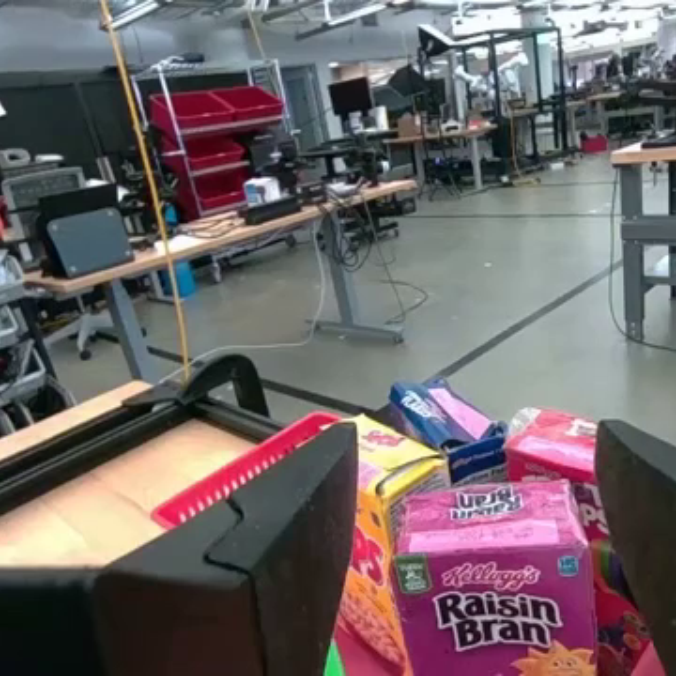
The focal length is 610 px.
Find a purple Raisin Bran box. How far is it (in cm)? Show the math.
Position in the image: (492, 583)
Edge pixels: (395, 587), (592, 572)
Apparent size = √((592 − 395)² + (587 − 572)²) = 198 px
Physical size ≈ 7.2 cm
Distance = focal length × physical size ÷ apparent size = 610 × 7.2 ÷ 198 = 22.2 cm
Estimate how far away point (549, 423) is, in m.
0.290
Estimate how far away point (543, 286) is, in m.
3.553
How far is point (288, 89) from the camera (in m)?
5.239
